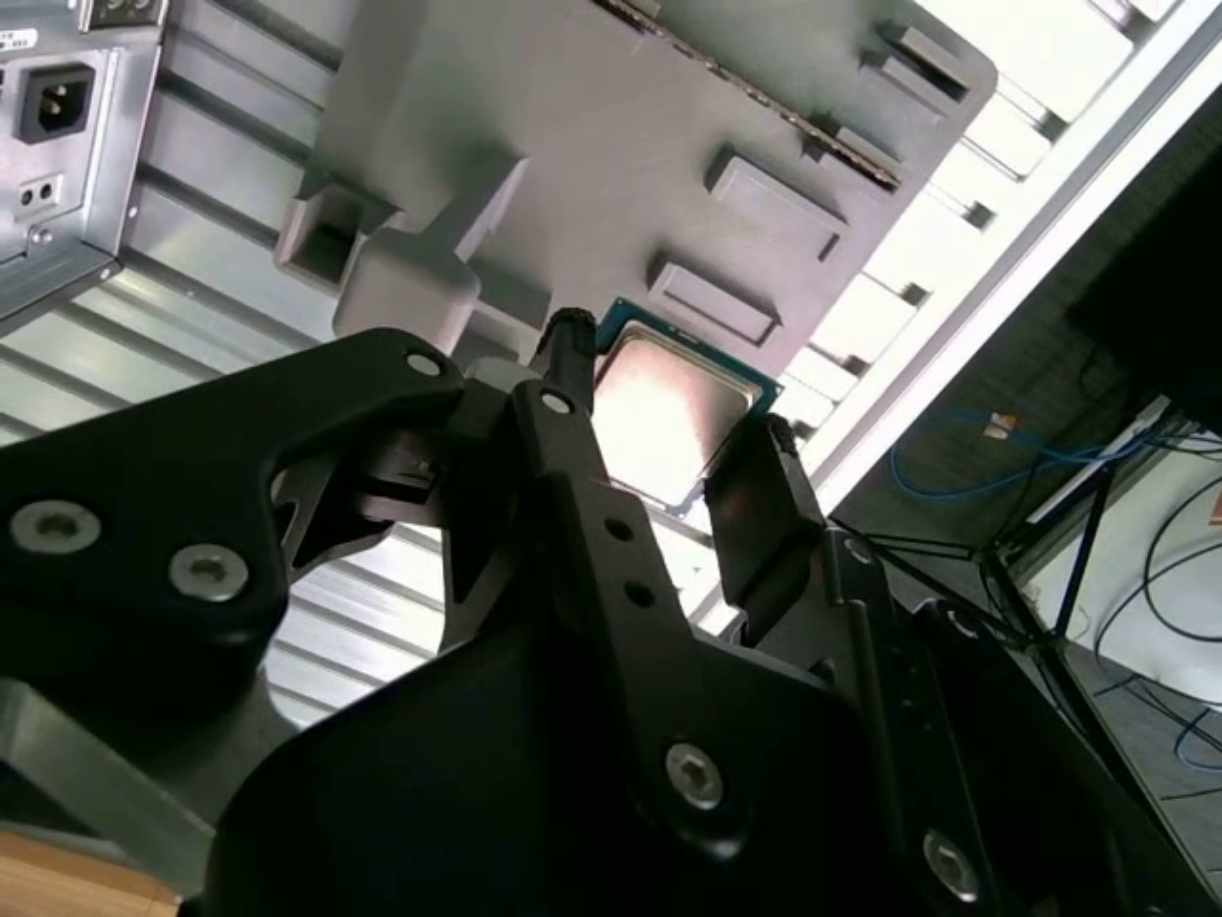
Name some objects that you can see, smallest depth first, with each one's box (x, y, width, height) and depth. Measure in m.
- silver metal power supply: [0, 0, 170, 336], 0.260 m
- black monitor: [1069, 153, 153, 281], 1.122 m
- blue cable: [890, 411, 259, 90], 1.290 m

